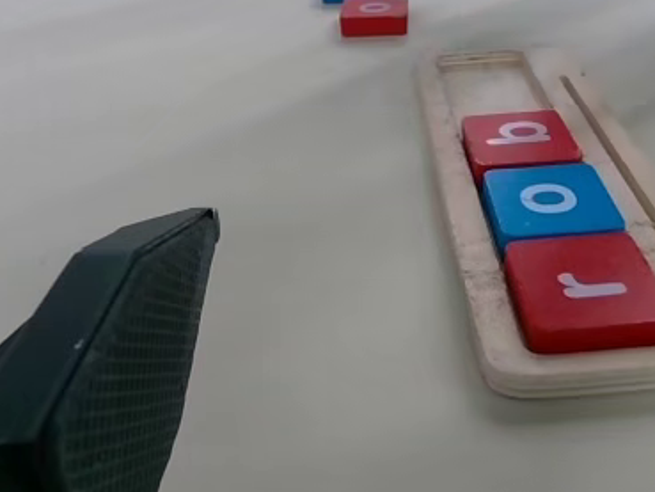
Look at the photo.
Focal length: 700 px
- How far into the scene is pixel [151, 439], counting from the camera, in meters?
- Estimated at 0.079 meters.
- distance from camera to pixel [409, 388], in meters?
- 0.154 meters, roughly.
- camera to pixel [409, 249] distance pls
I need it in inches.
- The depth is 7.5 inches.
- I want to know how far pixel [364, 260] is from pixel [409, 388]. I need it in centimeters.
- Straight line: 4.4 centimeters.
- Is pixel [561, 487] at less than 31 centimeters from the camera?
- Yes
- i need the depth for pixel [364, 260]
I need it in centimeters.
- About 18.7 centimeters.
